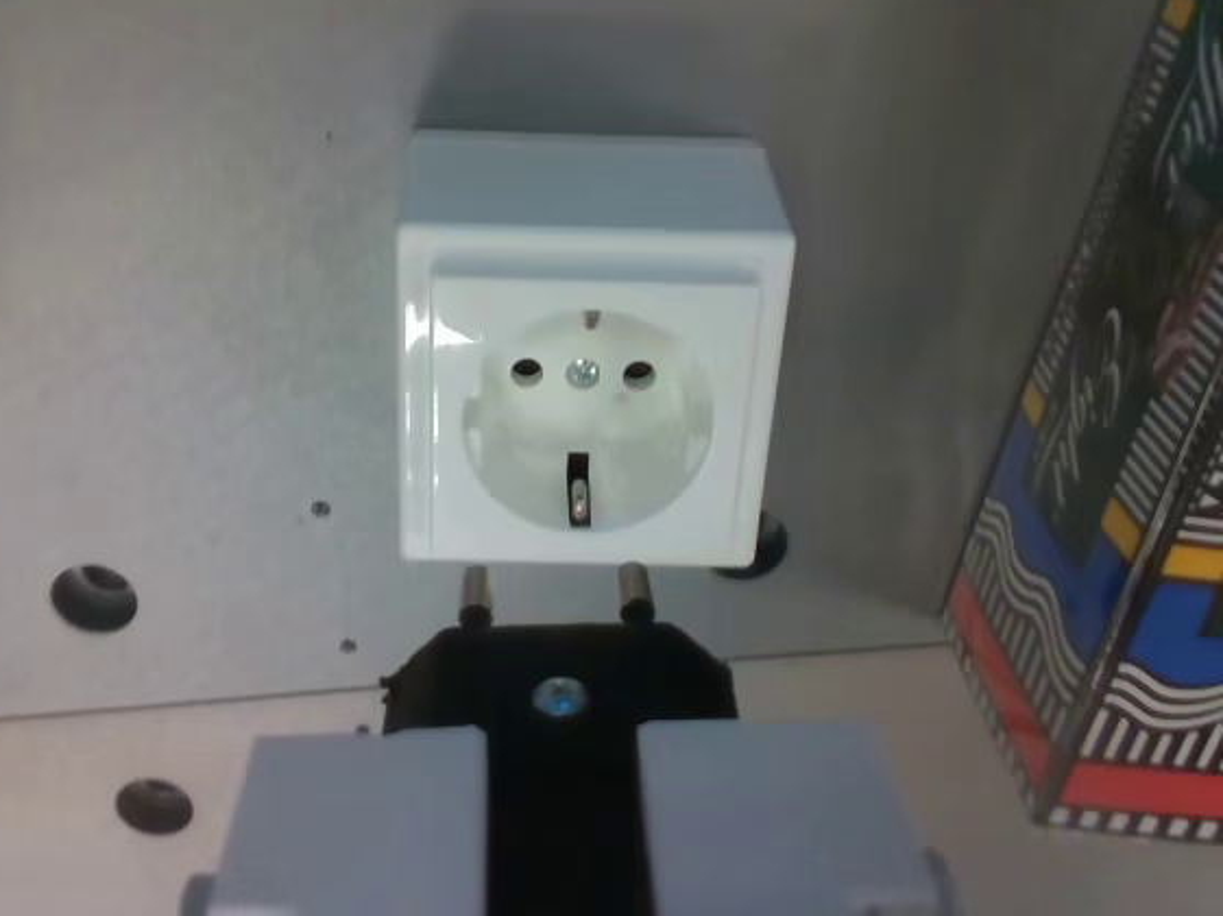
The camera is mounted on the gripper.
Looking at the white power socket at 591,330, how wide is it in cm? 5.8
